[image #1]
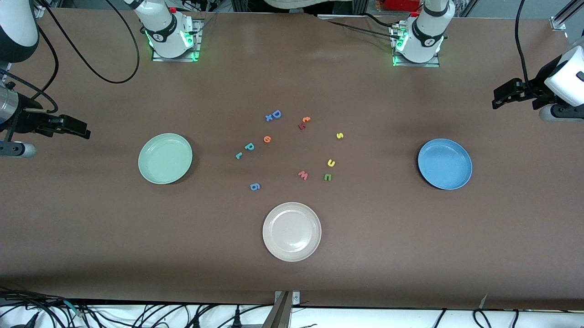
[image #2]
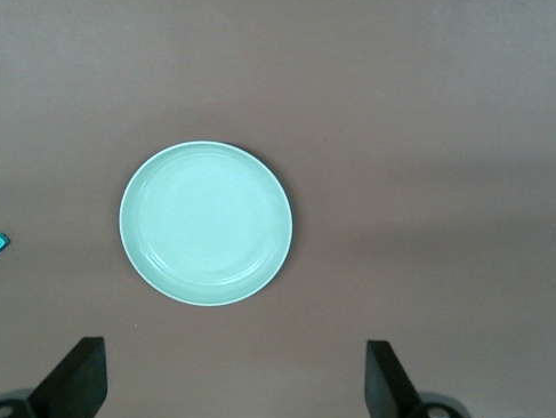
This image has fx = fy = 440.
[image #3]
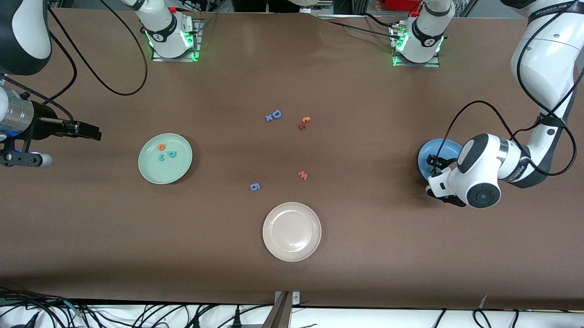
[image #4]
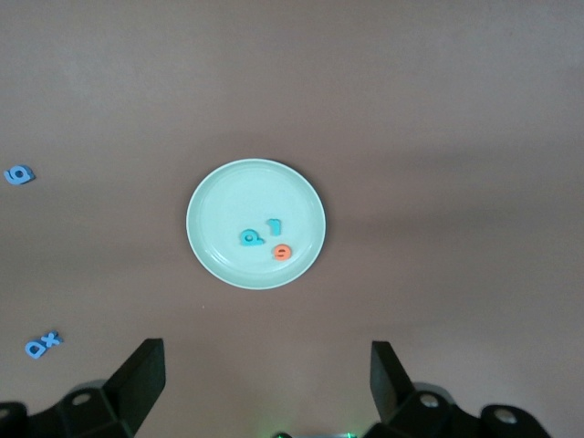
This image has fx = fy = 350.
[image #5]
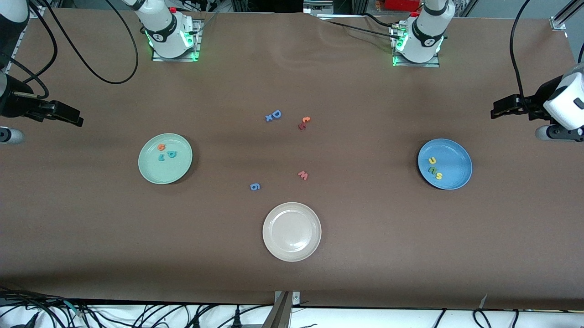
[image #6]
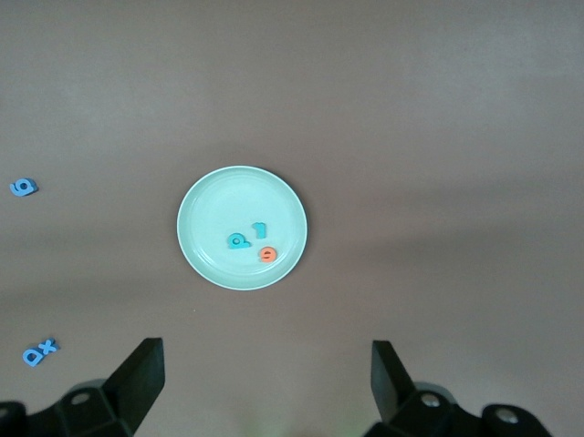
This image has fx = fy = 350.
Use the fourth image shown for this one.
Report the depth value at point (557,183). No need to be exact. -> Point (557,183) appears at a camera distance of 52 cm.
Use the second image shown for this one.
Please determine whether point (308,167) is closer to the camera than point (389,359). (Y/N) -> N
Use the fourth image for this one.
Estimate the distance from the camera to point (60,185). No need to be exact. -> Seen from the camera, point (60,185) lies at a depth of 51 cm.
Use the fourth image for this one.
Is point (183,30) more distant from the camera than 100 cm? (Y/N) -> N
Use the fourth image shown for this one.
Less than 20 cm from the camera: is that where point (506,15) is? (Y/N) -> N
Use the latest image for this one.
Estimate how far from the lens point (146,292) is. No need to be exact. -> The picture puts point (146,292) at a depth of 59 cm.
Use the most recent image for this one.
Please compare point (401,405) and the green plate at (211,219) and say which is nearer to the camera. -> Measured from the camera, the closer of point (401,405) and the green plate at (211,219) is point (401,405).
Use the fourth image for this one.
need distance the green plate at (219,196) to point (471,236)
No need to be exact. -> The estimated distance from point (471,236) to the green plate at (219,196) is 39 cm.
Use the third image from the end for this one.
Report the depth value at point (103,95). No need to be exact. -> Looking through the camera, point (103,95) is about 47 cm away.
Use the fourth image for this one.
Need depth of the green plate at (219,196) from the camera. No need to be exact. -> The green plate at (219,196) appears at a camera distance of 51 cm.
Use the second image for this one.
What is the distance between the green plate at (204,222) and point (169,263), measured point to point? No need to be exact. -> The green plate at (204,222) and point (169,263) sit about 7 cm from each other.
